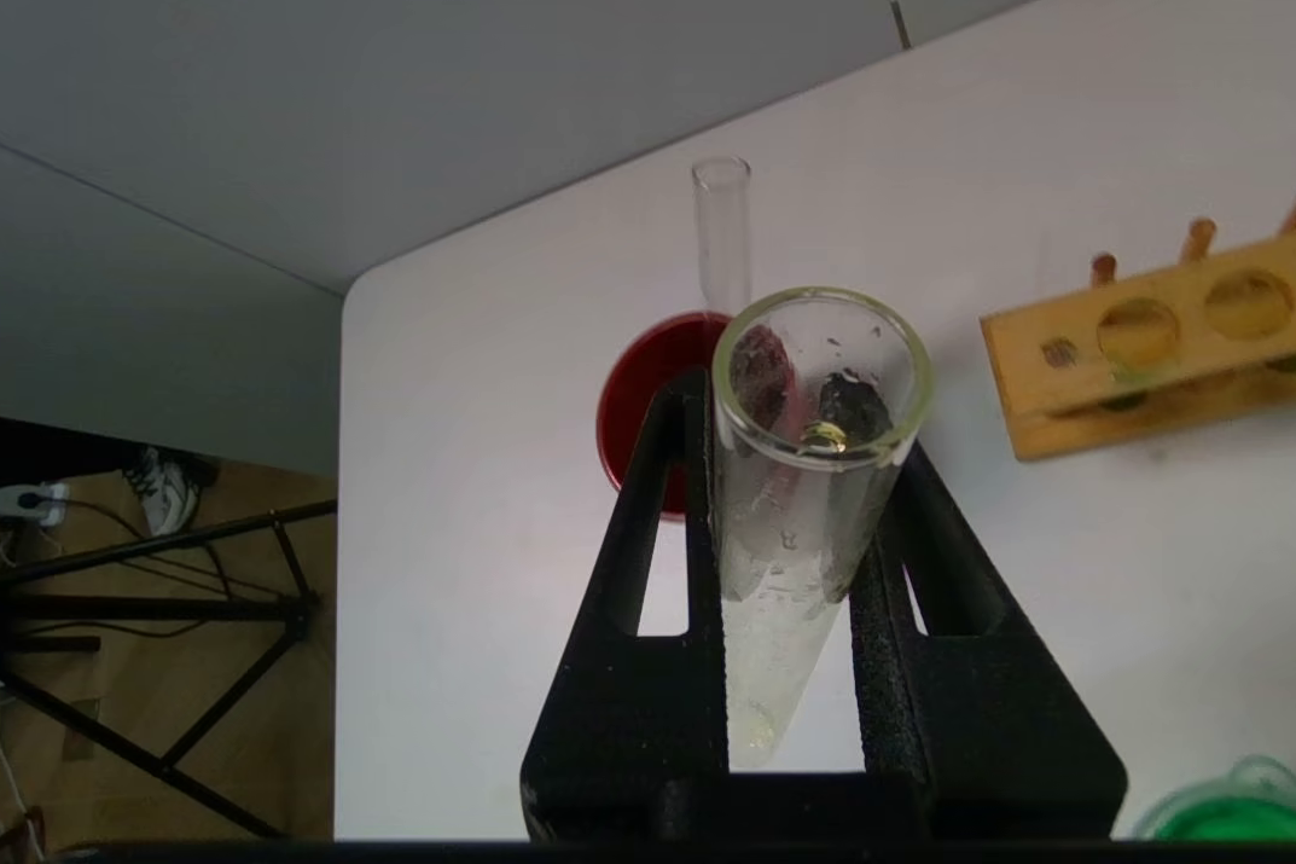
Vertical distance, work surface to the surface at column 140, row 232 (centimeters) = 11.1
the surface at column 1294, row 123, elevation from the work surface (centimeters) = 0.0
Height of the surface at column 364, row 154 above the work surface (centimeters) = 9.1
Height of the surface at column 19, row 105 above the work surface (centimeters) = 20.0
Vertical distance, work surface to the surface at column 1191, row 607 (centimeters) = 0.0
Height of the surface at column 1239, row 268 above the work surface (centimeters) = 8.8
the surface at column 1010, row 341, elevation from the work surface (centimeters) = 9.0
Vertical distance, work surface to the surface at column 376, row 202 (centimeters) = 5.4
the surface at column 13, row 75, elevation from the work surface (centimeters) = 21.1
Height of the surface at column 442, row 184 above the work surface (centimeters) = 4.6
